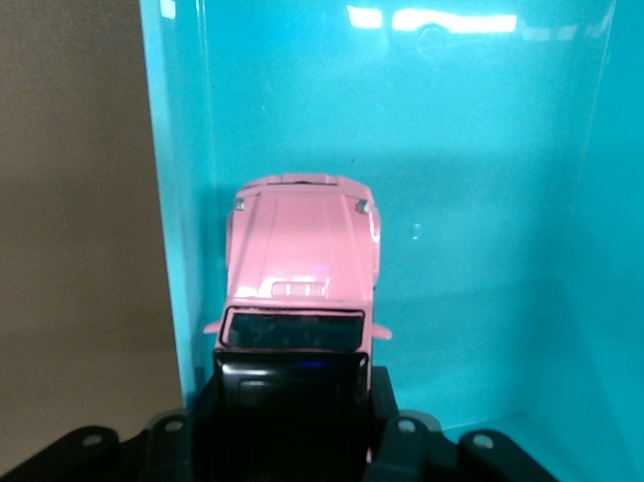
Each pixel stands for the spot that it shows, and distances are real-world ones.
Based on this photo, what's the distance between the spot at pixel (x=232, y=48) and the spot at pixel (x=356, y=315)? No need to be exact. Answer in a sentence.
The direct distance between the spot at pixel (x=232, y=48) and the spot at pixel (x=356, y=315) works out to 13 centimetres.
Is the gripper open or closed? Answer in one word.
Open
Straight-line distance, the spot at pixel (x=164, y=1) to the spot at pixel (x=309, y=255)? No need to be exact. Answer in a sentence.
The vector from the spot at pixel (x=164, y=1) to the spot at pixel (x=309, y=255) has a length of 8 centimetres.
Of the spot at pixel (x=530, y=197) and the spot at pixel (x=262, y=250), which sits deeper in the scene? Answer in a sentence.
Checking the spot at pixel (x=530, y=197) against the spot at pixel (x=262, y=250), the farther from the camera turns out to be the spot at pixel (x=530, y=197).
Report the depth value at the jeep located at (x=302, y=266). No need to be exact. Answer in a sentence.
The jeep located at (x=302, y=266) has a depth from the camera of 14 centimetres.
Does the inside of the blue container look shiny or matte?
It looks shiny, with bright light reflections on its surface.
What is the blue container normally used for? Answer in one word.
Storage
